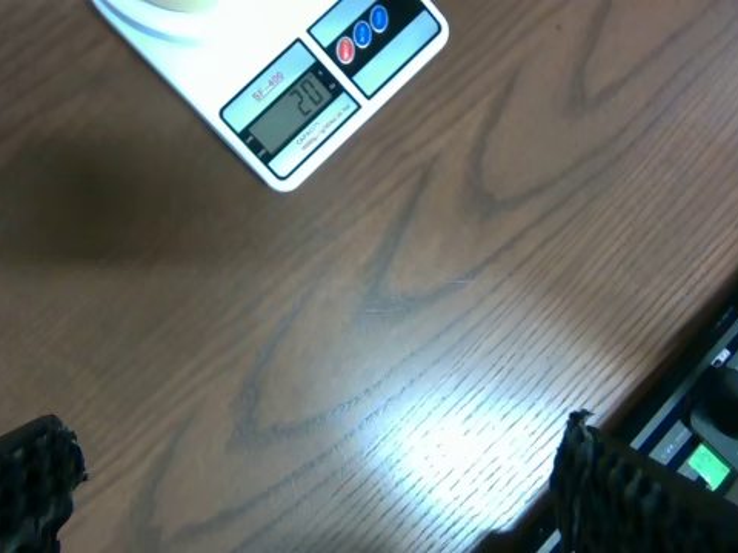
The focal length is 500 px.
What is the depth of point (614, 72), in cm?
33.2
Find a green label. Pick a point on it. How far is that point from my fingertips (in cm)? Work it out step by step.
Where the fingertips would meet: at (316, 453), depth: about 9.5 cm
Green label: at (704, 461), depth: about 30.8 cm
Forward = object depth - fingertip depth = 30.8 - 9.5 = 21.3 cm
Right of the fingertips: about 24.1 cm
Down from the fingertips: about 8.2 cm
Straight-line distance = sqrt(forward^2 + right^2 + down^2) = sqrt(21.3^2 + 24.1^2 + 8.2^2) = 33.2 cm
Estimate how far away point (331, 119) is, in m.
0.301
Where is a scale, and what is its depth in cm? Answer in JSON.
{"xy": [288, 68], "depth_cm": 29.6}
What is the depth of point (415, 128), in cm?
32.1
